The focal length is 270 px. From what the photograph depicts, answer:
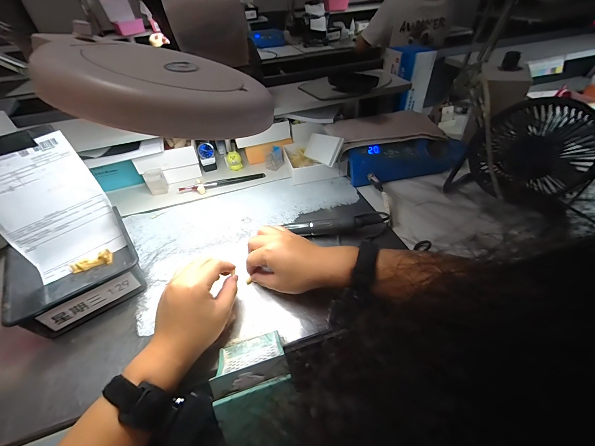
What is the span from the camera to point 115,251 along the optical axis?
486 millimetres

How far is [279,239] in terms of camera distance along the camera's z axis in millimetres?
381

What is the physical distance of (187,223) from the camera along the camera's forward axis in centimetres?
54.4

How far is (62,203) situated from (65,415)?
31.3 centimetres

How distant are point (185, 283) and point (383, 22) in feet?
5.442

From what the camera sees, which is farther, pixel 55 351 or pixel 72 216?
pixel 72 216

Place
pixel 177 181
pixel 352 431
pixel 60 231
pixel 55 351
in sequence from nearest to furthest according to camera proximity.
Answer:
1. pixel 352 431
2. pixel 55 351
3. pixel 60 231
4. pixel 177 181

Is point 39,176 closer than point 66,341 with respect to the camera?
No

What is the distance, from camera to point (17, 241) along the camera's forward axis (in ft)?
1.413

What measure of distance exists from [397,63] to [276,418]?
0.781m

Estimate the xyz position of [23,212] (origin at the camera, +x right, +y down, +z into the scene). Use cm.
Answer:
(-42.5, -1.6, 42.6)

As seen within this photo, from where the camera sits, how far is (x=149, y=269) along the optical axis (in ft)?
1.507

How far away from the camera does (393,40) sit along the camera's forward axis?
1431 mm

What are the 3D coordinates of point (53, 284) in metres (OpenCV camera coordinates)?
(-0.396, 0.100, 0.446)

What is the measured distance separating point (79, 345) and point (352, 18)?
236.3cm

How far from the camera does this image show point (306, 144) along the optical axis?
0.675m

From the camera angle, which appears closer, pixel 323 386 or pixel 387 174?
pixel 323 386

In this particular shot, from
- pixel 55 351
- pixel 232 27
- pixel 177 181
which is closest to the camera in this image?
pixel 55 351

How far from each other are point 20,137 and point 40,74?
0.268 m

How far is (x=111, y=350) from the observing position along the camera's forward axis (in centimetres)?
36.3

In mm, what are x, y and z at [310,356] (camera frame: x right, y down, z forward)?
(16, 165, 339)

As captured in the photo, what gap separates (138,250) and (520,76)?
2.676 feet

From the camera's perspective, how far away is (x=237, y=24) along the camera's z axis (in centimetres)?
56.4
